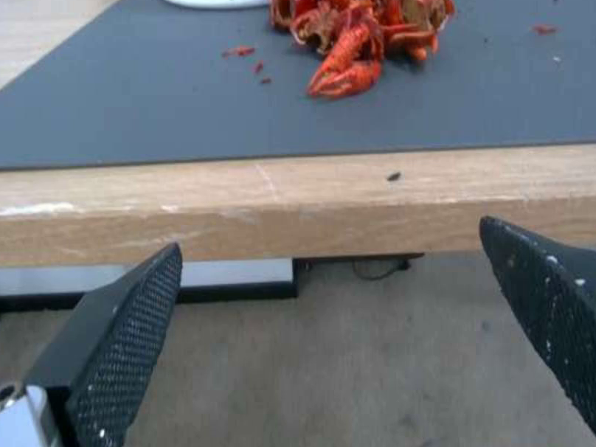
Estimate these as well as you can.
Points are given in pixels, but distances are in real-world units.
Prompt: distance the point at x=394, y=273 and the point at x=215, y=62
Reply in plain English.
Response: Around 1.016 metres, point to point.

Prompt: So how far is the point at x=303, y=414 from the point at x=208, y=98? Reply in plain English.
Response: About 0.783 metres.

Prompt: What's the distance to the point at x=243, y=114 from the camera position? Reply in plain English.
Response: Its depth is about 0.196 metres.

Prompt: distance camera the point at x=303, y=414
Reply in plain English.
Response: That's 0.881 metres.

Prompt: ok so the point at x=498, y=243 and the point at x=215, y=62, which one is further away from the camera in this shot
Reply in plain English.
Response: That would be the point at x=215, y=62.

Prompt: Quick one: how much further out is the point at x=394, y=273 than the point at x=208, y=98? Reply in plain English.
Response: Something like 0.962 metres.

Prompt: How far does the point at x=367, y=153 lie from the point of view of this shot? Reply in plain English.
Response: The camera is 0.168 metres from the point at x=367, y=153.

Prompt: Tell me how far it is between the point at x=498, y=243 and the point at x=243, y=114. Reply in plain English.
Response: Roughly 0.135 metres in a straight line.

